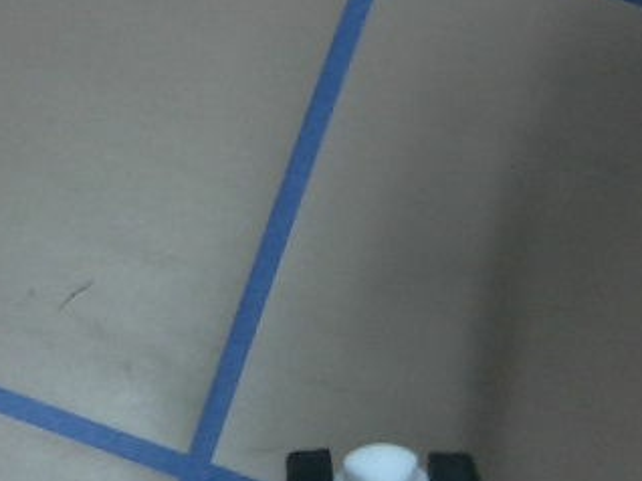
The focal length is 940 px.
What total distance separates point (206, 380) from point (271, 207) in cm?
7.5

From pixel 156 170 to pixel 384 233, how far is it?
0.318ft

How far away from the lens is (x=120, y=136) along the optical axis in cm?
38.1

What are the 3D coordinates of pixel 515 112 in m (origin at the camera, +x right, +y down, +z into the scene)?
(0.080, -0.052, 0.381)

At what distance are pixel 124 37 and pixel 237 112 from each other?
0.056 meters

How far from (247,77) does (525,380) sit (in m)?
0.167

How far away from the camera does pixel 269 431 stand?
0.386m

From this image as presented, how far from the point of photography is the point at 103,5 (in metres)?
0.379

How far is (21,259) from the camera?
0.383 metres

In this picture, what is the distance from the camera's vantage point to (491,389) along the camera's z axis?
0.386 m

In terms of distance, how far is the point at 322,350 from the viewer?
38.5 cm

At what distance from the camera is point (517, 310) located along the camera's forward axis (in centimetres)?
38.4

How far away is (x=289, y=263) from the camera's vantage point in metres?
0.383

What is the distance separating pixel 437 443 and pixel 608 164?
5.23 inches

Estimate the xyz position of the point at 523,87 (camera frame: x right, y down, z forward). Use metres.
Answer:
(0.083, -0.062, 0.381)

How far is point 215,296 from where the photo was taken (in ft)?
1.259

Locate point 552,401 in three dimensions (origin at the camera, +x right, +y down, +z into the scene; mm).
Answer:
(93, 65, 386)

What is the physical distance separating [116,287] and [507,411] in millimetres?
167
